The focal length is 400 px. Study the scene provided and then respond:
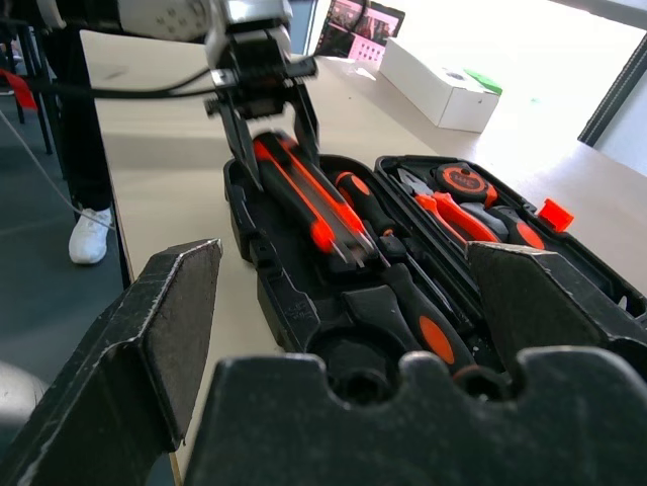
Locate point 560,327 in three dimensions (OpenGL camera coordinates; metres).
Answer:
(0.041, -0.015, -0.066)

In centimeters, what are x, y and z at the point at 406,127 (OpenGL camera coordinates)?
(13.6, 17.1, -60.2)

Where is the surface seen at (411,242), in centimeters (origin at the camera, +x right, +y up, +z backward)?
(7.1, -0.2, -29.8)

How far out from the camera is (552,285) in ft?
0.227

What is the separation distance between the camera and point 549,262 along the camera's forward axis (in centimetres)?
7.4

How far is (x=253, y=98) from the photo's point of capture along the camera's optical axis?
0.301m

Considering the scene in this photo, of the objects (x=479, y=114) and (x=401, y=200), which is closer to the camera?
(x=401, y=200)

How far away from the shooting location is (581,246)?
0.345 metres

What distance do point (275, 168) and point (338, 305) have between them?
117 mm

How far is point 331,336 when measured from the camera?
22.2cm

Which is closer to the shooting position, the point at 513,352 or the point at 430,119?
the point at 513,352

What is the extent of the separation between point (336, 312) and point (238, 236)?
86 mm

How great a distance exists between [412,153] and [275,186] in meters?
0.295

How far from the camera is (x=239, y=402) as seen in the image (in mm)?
47

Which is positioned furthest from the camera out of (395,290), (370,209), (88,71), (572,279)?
(88,71)

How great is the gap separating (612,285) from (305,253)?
10.09 inches

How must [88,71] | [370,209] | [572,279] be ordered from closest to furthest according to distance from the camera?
[572,279], [370,209], [88,71]

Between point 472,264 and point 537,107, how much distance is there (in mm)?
944

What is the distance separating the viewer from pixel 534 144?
2.333 feet

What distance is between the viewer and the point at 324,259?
266 millimetres

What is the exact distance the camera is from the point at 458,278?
27.1cm

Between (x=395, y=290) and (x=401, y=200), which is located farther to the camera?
(x=401, y=200)
